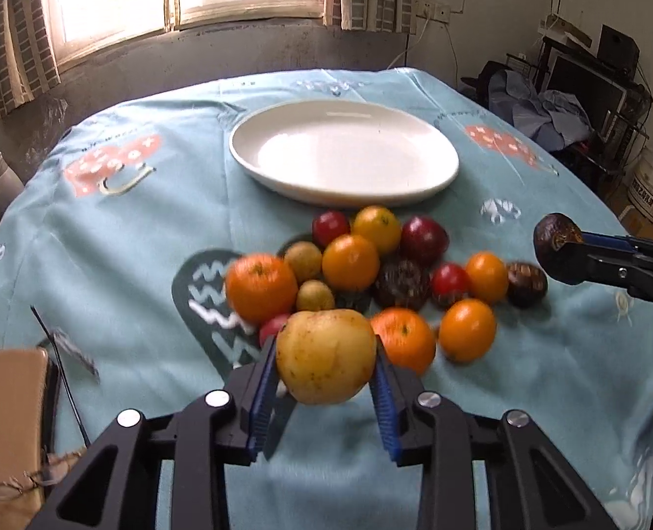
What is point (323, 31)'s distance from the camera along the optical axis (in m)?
0.880

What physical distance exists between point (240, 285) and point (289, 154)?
0.207 meters

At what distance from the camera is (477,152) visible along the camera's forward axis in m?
0.352

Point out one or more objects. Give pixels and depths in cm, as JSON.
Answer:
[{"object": "yellow pear-like fruit", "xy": [325, 354], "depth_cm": 9.3}, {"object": "white oval plate", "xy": [347, 151], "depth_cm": 34.0}, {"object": "light blue patterned cloth", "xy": [126, 259], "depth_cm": 21.3}]

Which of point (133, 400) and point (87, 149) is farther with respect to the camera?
point (87, 149)

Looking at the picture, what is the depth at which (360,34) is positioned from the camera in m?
0.913

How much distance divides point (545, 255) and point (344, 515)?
17.5 centimetres

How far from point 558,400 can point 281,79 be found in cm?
68.3

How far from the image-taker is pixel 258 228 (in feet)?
0.815

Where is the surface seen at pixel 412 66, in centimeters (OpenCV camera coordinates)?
(36.4, -84.0, 103.6)

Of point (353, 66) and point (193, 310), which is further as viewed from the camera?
point (353, 66)

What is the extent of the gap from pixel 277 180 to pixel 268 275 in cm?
9.8

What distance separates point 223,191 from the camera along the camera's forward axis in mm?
280

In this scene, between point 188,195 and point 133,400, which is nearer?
point 133,400

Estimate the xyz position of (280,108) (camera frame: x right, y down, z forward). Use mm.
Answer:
(-62, -212, 365)

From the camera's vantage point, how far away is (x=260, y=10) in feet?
2.463

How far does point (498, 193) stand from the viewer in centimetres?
29.5

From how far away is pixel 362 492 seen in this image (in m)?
0.123
